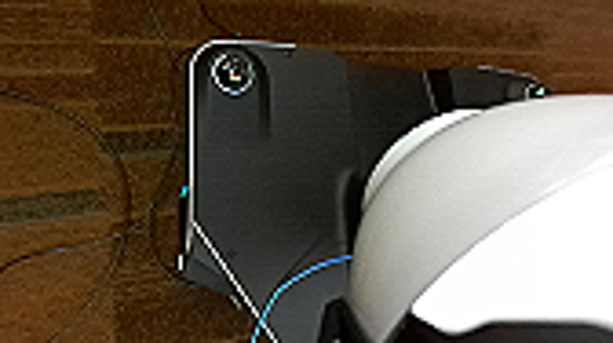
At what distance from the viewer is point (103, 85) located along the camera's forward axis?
0.65m

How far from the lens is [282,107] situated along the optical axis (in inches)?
18.00

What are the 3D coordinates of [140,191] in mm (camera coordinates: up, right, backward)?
(-40, -328, -656)

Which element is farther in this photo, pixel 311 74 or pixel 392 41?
pixel 392 41

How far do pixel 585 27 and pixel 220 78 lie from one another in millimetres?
1266

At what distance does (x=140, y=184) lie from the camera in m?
0.66

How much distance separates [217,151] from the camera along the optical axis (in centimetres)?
42.0

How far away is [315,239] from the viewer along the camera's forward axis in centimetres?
42.8

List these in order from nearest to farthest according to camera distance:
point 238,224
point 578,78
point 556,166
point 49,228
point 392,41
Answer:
point 556,166 < point 238,224 < point 49,228 < point 392,41 < point 578,78

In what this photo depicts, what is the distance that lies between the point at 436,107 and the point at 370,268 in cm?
54.0

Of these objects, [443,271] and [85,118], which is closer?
[443,271]

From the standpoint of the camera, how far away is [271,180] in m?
0.43

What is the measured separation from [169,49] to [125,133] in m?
0.20

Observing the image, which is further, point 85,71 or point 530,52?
point 530,52

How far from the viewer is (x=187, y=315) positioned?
2.163ft

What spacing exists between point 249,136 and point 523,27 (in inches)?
40.01

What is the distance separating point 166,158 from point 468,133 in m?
0.65

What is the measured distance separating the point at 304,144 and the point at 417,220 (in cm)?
35.2

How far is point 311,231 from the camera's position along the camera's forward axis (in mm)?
428

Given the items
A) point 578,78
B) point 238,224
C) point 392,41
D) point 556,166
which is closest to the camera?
point 556,166

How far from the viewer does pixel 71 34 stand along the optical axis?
2.115 feet

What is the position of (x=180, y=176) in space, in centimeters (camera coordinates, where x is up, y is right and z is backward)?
(-1.1, -25.7, -67.9)

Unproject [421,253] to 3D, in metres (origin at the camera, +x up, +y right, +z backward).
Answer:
(-0.025, 0.035, -0.100)
